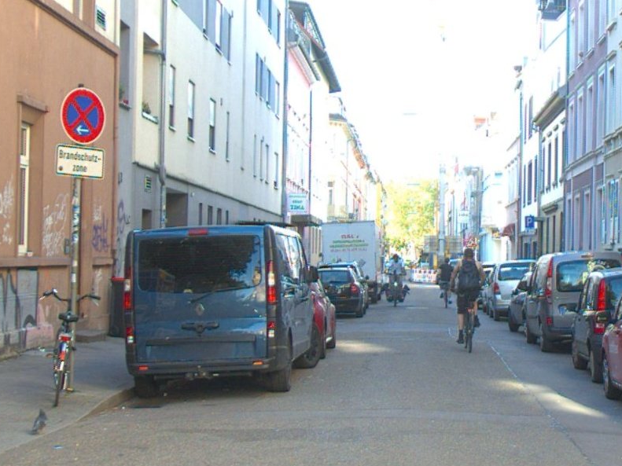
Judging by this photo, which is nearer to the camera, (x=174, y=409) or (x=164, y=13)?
(x=174, y=409)

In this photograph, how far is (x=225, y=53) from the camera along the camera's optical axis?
38.4 meters

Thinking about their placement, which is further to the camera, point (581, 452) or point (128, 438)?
point (128, 438)

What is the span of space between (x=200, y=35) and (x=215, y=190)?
493 centimetres

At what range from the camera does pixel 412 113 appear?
65.5 metres

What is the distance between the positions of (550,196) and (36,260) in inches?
1612

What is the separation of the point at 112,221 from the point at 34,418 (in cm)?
1161

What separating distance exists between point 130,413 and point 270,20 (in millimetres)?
38773

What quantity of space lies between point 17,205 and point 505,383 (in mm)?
7364

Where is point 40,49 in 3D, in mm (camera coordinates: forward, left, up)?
(19569, 4050, 2631)

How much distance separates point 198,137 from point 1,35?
16.1m

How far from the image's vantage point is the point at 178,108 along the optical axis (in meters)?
30.7

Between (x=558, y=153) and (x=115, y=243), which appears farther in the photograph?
(x=558, y=153)

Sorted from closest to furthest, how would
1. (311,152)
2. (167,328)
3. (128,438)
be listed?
(128,438), (167,328), (311,152)

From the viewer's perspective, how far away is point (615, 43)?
38.9 metres

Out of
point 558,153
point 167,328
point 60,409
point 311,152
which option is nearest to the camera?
point 60,409

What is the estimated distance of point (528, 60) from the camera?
235 ft

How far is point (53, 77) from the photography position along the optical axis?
20.2m

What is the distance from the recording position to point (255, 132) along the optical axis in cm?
4588

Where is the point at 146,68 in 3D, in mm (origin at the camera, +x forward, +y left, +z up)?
(28584, 3611, 3473)

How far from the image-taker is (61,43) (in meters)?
20.7

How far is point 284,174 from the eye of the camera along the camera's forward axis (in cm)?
5605

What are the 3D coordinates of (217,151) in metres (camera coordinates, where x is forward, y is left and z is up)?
(37.13, 2.68, 2.26)
